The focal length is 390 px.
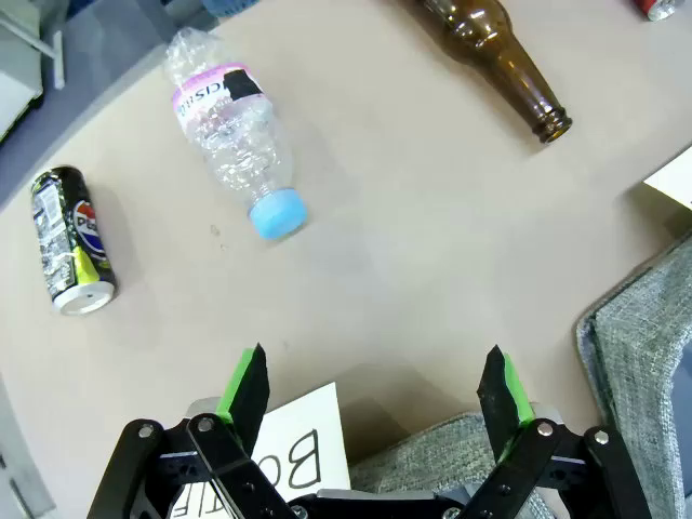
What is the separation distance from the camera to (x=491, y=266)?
23.2 cm

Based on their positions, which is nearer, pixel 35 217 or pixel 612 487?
pixel 612 487

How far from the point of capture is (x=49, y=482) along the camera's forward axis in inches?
10.97

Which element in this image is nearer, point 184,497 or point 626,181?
point 184,497

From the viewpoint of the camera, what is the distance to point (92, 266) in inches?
9.64

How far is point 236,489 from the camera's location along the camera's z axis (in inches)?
2.92

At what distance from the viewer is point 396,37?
0.255 m

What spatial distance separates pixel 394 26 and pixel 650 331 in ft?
0.859

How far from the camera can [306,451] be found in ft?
0.611

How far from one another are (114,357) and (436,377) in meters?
0.245

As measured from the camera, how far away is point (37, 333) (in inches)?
11.44

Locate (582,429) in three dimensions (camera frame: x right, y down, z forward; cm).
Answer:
(15.7, 10.9, 21.1)

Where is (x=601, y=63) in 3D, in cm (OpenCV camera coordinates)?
(19.7, -15.5, 22.7)

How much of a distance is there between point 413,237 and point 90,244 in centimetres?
23.6

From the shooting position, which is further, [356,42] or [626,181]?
[356,42]

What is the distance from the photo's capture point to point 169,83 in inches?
11.21

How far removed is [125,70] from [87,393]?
1.499 m

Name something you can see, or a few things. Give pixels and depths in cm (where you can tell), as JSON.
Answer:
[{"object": "clear plastic bottle", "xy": [234, 141]}, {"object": "brown bottle", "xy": [493, 60], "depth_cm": 20.9}, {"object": "dark can", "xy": [70, 239], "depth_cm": 23.8}]
